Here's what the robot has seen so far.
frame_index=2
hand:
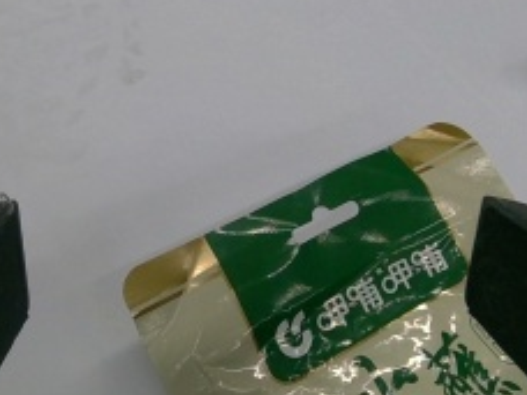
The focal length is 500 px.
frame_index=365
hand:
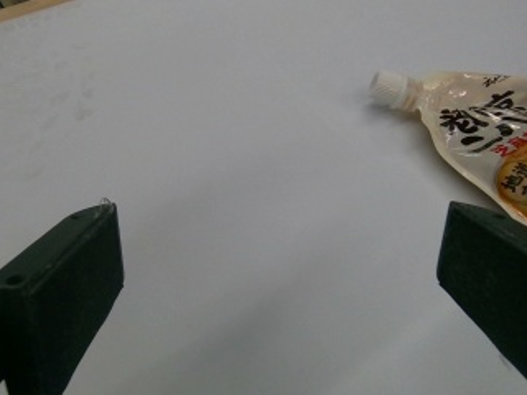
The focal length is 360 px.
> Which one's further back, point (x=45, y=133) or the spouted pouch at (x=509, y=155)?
Measured from the camera, the farther of point (x=45, y=133) and the spouted pouch at (x=509, y=155) is point (x=45, y=133).
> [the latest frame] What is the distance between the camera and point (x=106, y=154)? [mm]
Point (x=106, y=154) has a depth from the camera of 211 mm.
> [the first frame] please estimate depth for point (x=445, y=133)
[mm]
Measured from the camera, point (x=445, y=133) is 168 mm away.
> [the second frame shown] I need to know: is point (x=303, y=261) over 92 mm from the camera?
yes
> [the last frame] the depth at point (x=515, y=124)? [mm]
Looking through the camera, point (x=515, y=124) is about 200 mm away.
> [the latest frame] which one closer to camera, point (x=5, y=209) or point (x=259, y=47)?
Comparing point (x=5, y=209) with point (x=259, y=47), the nearer to the camera is point (x=5, y=209).
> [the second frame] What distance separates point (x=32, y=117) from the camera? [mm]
The camera sees point (x=32, y=117) at a depth of 234 mm.
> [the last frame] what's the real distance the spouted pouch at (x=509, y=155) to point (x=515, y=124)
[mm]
A straight line from the spouted pouch at (x=509, y=155) to point (x=515, y=124) would be 30 mm long.
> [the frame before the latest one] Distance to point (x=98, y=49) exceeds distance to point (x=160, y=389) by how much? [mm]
Along the optical axis, point (x=98, y=49) is offset behind point (x=160, y=389) by 105 mm.
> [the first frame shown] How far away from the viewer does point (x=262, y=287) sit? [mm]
The z-distance from the camera to point (x=262, y=287) is 140 mm.
